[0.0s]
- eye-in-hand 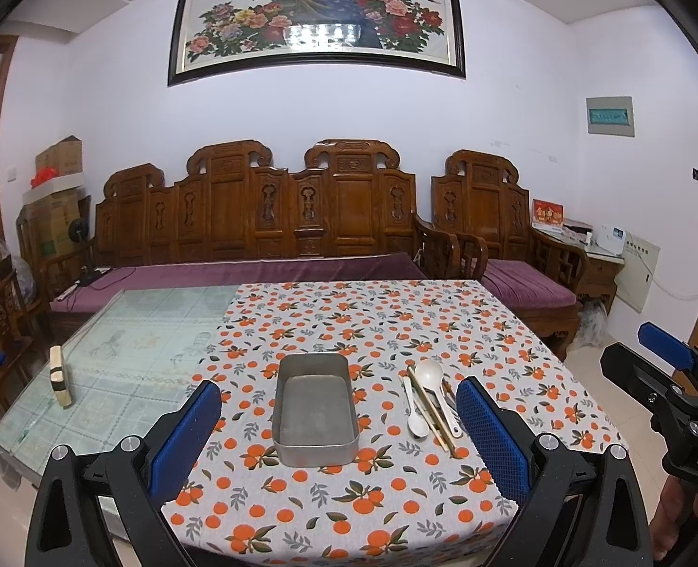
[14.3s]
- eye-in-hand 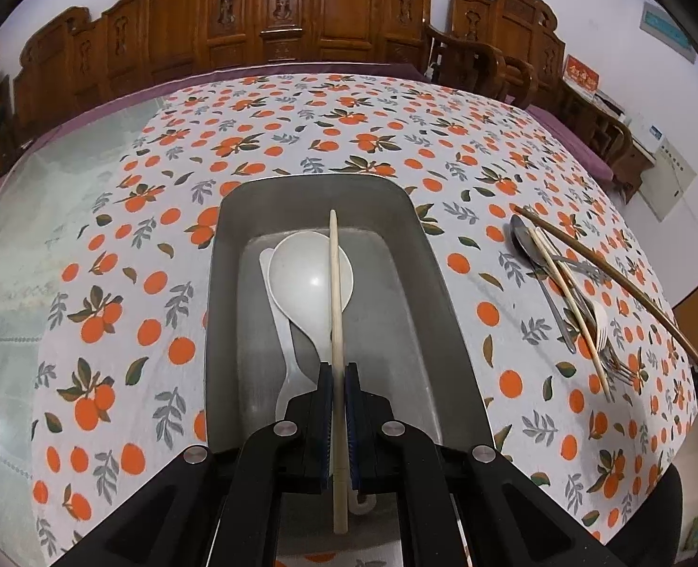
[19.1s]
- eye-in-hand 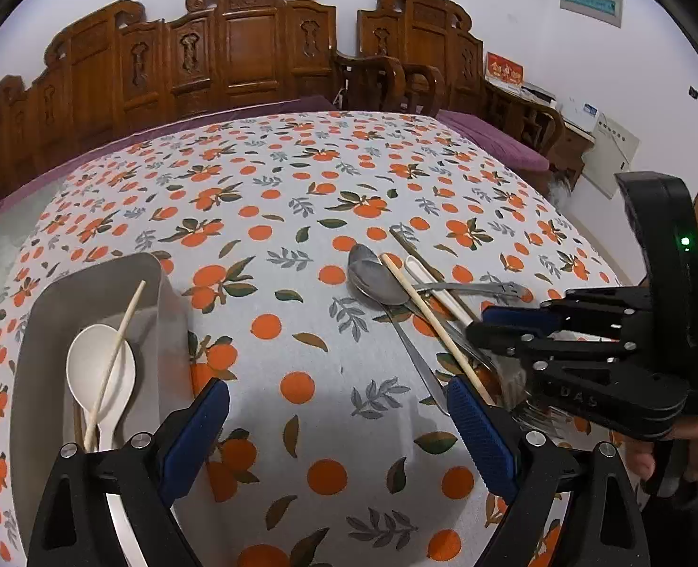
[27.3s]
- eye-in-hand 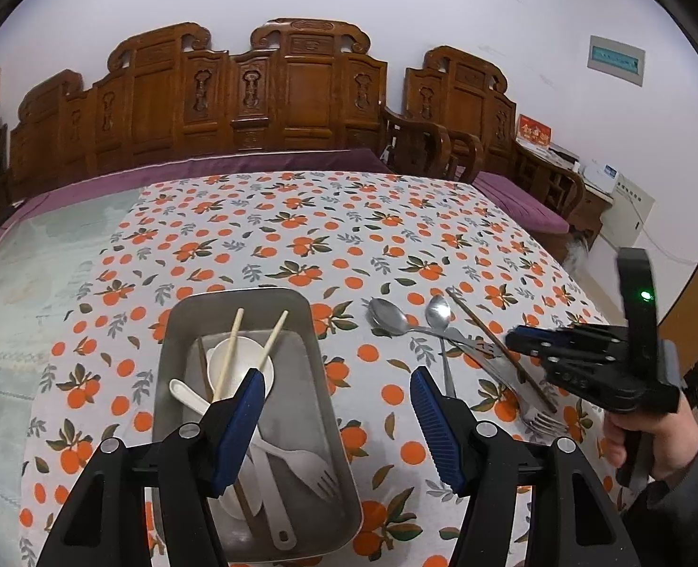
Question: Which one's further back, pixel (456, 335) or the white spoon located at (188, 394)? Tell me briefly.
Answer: That would be pixel (456, 335).

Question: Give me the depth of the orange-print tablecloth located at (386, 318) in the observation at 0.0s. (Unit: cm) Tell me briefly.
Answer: Close to 74.7 centimeters.

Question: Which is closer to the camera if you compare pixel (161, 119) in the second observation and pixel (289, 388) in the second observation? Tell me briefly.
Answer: Pixel (289, 388) in the second observation is closest.

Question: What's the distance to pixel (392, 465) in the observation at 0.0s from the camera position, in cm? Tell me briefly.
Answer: Estimated at 35.5 centimeters.

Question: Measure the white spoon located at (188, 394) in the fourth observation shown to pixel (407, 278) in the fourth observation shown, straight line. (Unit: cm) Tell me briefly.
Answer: That's roughly 28.6 centimeters.

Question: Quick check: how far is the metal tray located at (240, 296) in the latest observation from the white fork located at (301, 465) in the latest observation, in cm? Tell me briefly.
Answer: Somewhere around 14.9 centimeters.

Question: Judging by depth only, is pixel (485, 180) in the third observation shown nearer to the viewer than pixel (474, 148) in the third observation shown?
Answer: yes

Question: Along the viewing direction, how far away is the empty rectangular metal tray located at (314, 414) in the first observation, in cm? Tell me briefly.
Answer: 44.3 centimeters or so.

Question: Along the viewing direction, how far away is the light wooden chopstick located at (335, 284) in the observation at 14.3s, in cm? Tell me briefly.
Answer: 15.7 centimeters from the camera.

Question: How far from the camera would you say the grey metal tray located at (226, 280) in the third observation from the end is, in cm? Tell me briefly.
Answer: The depth is 16.3 centimeters.

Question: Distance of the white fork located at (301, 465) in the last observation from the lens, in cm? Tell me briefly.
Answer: 16.0 centimeters or so.

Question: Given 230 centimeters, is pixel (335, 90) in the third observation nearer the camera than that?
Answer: yes

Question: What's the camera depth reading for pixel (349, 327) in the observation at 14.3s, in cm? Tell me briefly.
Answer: Around 18.5 centimeters.

